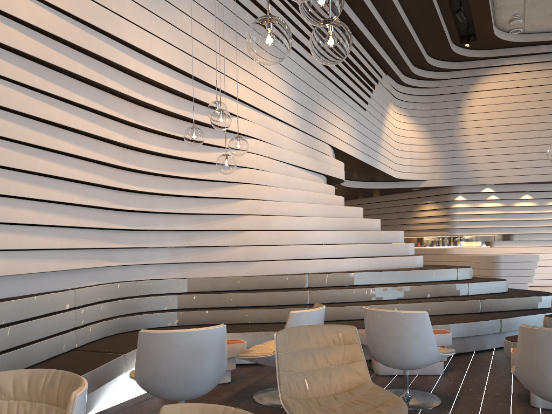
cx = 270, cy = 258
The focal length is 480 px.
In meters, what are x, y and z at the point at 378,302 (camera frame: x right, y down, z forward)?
(1.30, 0.53, 5.74)

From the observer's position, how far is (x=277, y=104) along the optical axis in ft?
20.1

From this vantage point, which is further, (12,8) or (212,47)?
(212,47)

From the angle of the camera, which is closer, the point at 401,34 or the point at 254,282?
the point at 254,282

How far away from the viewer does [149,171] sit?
4.55 m

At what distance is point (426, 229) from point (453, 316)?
8225 millimetres

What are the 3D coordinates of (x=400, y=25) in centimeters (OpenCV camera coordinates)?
(259, -464, 946)

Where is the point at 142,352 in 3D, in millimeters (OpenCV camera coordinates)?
(-787, 578, 2925)

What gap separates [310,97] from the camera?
7017 mm

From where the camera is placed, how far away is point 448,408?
361cm

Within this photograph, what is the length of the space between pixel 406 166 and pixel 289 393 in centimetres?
1054

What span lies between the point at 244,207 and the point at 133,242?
1335 mm

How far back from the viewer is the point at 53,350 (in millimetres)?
3850

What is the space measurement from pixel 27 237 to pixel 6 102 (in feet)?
3.09

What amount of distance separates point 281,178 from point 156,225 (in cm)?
183

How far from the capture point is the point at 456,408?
3.60m

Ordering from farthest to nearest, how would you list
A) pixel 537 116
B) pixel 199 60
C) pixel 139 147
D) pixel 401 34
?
pixel 537 116
pixel 401 34
pixel 199 60
pixel 139 147

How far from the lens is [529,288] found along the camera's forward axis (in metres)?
12.6

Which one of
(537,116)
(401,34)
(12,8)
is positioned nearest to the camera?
(12,8)

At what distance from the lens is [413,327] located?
3505 millimetres

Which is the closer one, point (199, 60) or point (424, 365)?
point (424, 365)

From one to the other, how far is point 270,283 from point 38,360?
2.69m

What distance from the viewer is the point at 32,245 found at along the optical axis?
137 inches
